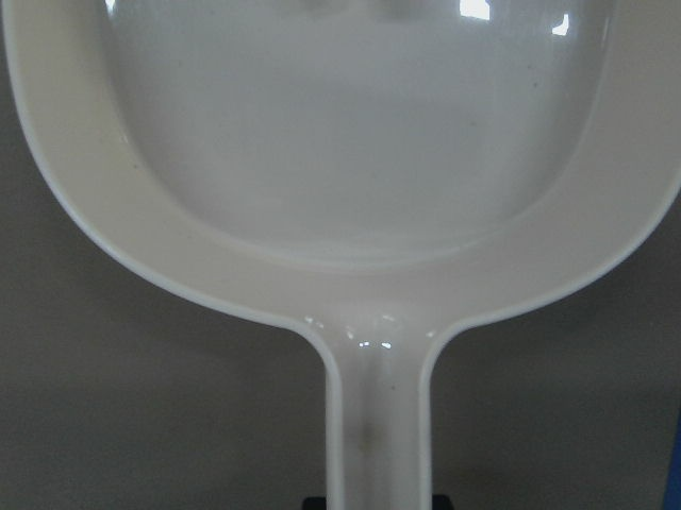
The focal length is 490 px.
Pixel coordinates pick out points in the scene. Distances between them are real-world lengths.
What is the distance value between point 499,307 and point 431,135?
7.4cm

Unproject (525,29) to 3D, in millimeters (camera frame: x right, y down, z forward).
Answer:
(73, -90, 195)

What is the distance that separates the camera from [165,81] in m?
0.189

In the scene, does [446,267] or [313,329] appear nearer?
[313,329]

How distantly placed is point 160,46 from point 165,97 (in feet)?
0.061

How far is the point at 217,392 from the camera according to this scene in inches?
8.34

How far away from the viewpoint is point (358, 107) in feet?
0.632

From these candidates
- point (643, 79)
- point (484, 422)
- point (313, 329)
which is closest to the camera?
point (313, 329)

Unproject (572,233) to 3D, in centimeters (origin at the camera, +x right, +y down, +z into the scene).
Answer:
(8.6, -0.9, 18.2)

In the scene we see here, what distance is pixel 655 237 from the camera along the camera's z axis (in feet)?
0.719

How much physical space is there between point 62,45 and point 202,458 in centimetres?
17.2

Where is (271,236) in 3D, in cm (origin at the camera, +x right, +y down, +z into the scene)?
(-2.7, -0.9, 19.6)

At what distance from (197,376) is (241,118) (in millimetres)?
109

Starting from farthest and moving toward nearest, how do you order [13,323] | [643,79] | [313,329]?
[13,323] → [643,79] → [313,329]

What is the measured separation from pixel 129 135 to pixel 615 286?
0.705 feet

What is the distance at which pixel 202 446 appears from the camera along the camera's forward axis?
0.214 meters

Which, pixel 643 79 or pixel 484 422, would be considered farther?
pixel 484 422

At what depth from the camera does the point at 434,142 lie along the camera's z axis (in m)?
0.196

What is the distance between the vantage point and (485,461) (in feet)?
0.746

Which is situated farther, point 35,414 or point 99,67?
point 35,414

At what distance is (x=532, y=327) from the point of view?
0.221 m

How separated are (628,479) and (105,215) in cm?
25.6

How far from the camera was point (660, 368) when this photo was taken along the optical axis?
229mm
